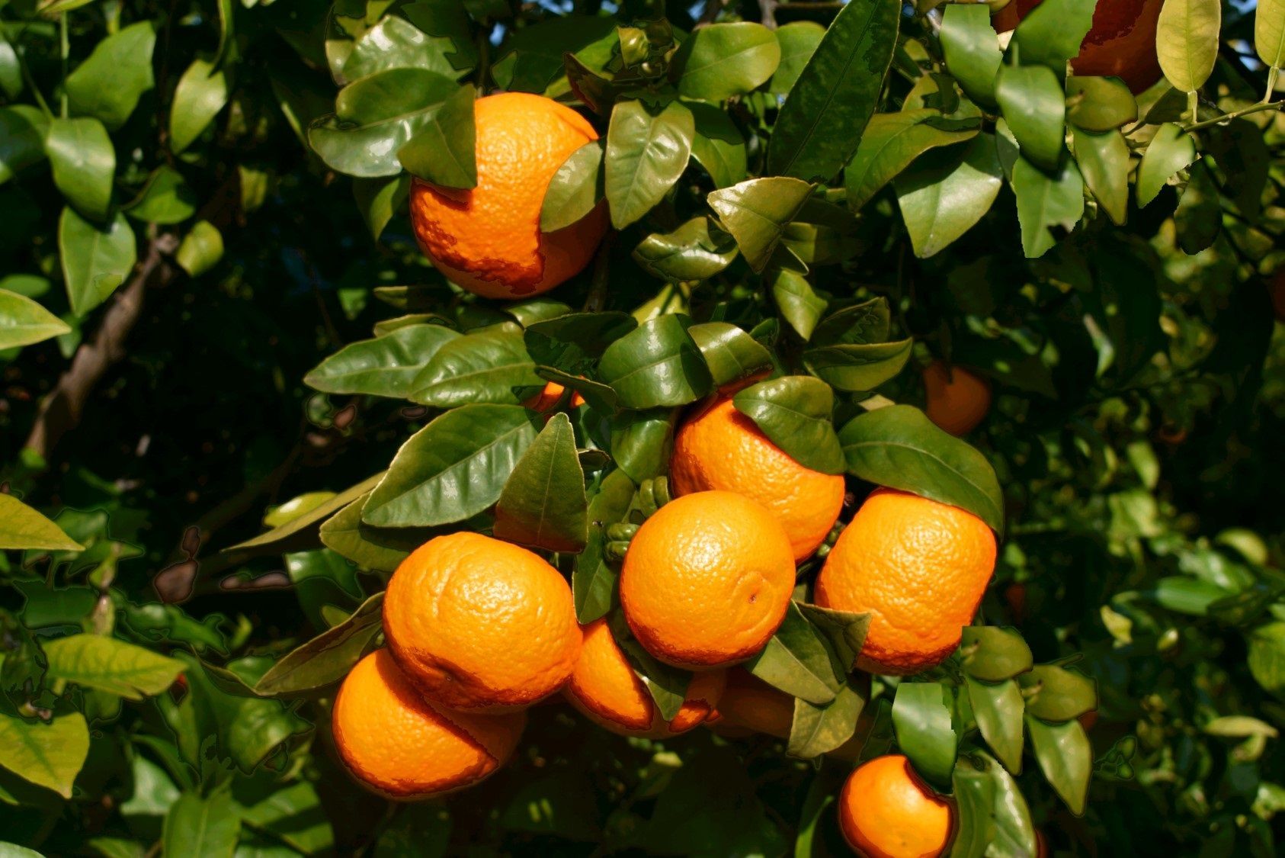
the ripe orange located at column 507, row 204 distance to camera: 52.6cm
measured distance the green leaf located at column 451, row 467 to the ripe orange located at column 507, row 204: 9.5cm
the green leaf located at column 451, row 467 depth: 52.1cm
nearer item, the spot at column 930, row 273 vs the spot at column 975, row 20: the spot at column 975, row 20
depth of the spot at column 333, row 142: 54.2cm
the spot at column 864, row 134 depth value: 51.4cm
dist the spot at column 930, row 273 to the spot at column 333, row 142: 26.5cm
